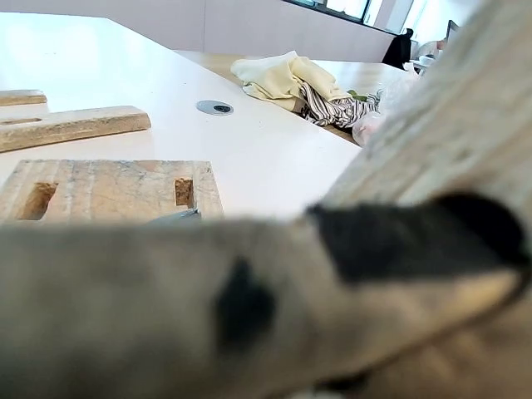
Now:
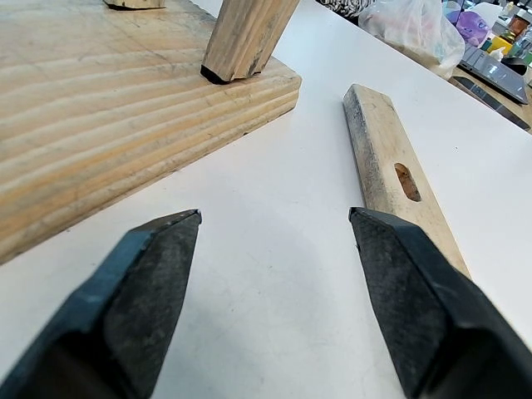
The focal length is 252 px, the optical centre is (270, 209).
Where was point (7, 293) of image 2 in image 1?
out of view
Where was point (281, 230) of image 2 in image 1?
out of view
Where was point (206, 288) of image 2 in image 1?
out of view
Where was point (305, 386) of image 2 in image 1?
out of view
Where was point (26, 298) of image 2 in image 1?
out of view
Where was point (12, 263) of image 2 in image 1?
out of view
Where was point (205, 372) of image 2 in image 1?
out of view
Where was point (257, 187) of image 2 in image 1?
out of view
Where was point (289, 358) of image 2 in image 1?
out of view
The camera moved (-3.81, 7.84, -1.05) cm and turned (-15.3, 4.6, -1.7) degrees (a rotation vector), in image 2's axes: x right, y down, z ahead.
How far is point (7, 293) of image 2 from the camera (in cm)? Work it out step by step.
In image 1: out of view, so can't triangulate
Estimated depth ≈ 8.0 cm
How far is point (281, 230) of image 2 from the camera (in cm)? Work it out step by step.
In image 1: out of view, so can't triangulate
Estimated depth ≈ 12.9 cm
